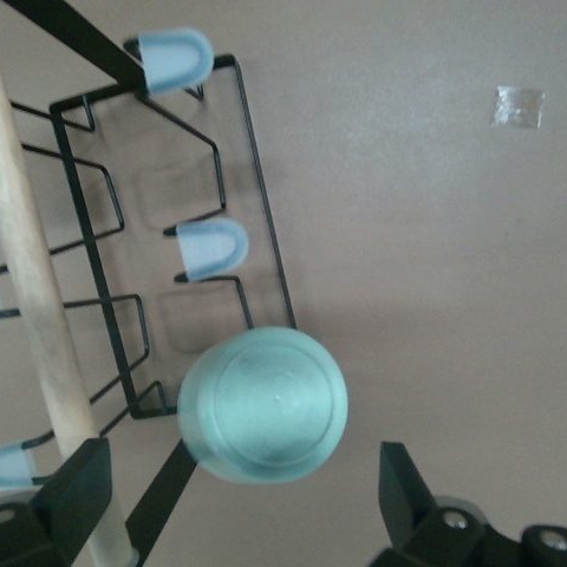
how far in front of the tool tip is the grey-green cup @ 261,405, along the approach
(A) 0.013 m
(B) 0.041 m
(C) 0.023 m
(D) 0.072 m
B
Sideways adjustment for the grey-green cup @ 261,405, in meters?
Right by 0.003 m
